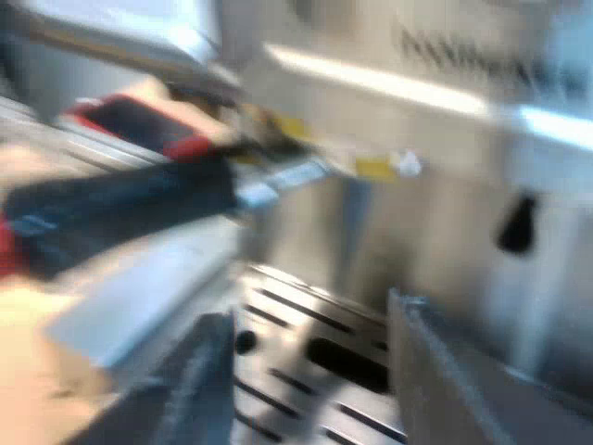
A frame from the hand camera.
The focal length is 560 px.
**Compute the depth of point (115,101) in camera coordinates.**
About 62.6 cm

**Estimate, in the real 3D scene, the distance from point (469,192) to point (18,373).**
About 29.1 cm

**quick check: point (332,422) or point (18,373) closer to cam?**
Point (332,422)

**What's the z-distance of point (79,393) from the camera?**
About 33.7 cm

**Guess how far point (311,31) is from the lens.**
About 14.5 cm

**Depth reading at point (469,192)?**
About 27.0 cm

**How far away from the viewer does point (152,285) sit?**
About 34.8 cm

